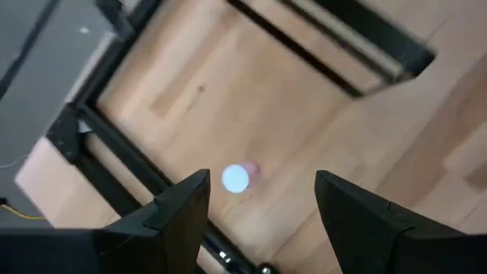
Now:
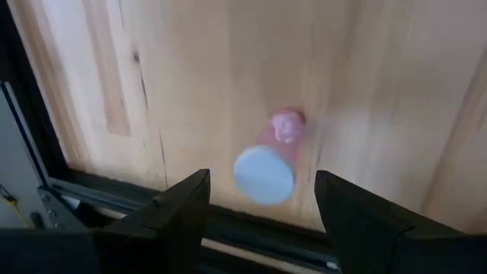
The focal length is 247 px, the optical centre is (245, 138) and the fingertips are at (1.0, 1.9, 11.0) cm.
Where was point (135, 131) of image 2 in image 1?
[167, 119]
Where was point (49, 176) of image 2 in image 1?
[84, 102]
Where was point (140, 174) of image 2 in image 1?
[145, 143]
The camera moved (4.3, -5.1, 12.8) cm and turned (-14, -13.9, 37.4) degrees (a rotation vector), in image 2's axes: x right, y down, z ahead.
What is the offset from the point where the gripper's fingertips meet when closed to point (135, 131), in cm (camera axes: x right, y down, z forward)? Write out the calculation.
In image 1: (167, 119)
Lens distortion: small
Without the rotation = (167, 119) rotated by (14, 13.9, -37.4) degrees = (210, 95)
Parallax in x = 210 - 135 = 75 px
Pixels from centre = 210 - 245 = -35 px
Depth = (focal length · move right - pixels from centre · move ahead) / parallax = (247 · 4.3 - (-35) · 12.8) / 75 = (1062.1 - (-448)) / 75 = 1510.1 / 75 = 20.1 cm
Right of the camera = (x - centre x) · depth / focal length = (135 - 245) · 20.1 / 247 = -9.0 cm
Down from the camera = (y - centre y) · depth / focal length = (131 - 138) · 20.1 / 247 = -0.6 cm
Offset = (right, down, depth) - fingertips = (-9.0, -0.6, 20.1) - (1.0, 1.9, 11.0) = (-10.0, -2.5, 9.1) cm
Would closing now pinch that exact spot? no
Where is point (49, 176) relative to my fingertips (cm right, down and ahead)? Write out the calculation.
In image 1: (84, 102)
Lens distortion: small
Without the rotation = (84, 102) rotated by (14, 13.9, -37.4) degrees = (146, 129)
Parallax in x = 146 - 49 = 97 px
Pixels from centre = 146 - 245 = -99 px
Depth = (focal length · move right - pixels from centre · move ahead) / parallax = (247 · 4.3 - (-99) · 12.8) / 97 = (1062.1 - (-1267.2)) / 97 = 2329.3 / 97 = 24.0 cm
Right of the camera ≈ -19.2 cm
Down from the camera ≈ 3.7 cm
Offset = (right, down, depth) - fingertips = (-19.2, 3.7, 24.0) - (1.0, 1.9, 11.0) = (-20.2, 1.8, 13.0) cm
Would closing now pinch that exact spot? no
